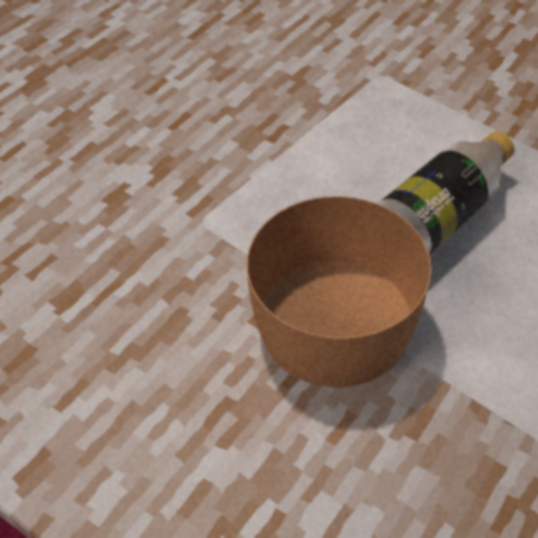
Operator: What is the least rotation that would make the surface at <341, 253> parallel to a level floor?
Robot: 79 deg
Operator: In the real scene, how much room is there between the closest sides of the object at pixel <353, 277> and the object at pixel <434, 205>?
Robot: 0.4 in
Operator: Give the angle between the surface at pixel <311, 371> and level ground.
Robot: 82 deg
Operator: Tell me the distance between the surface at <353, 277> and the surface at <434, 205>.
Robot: 3.6 in
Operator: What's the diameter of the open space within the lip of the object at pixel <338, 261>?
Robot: 5.3 in
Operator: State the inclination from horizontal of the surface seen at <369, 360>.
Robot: 85 deg
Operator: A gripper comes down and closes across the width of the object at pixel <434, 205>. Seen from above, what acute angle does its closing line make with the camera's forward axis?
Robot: 45 deg
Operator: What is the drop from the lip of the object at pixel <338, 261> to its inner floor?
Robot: 2.8 in
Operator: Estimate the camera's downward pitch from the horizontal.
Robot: 51 deg
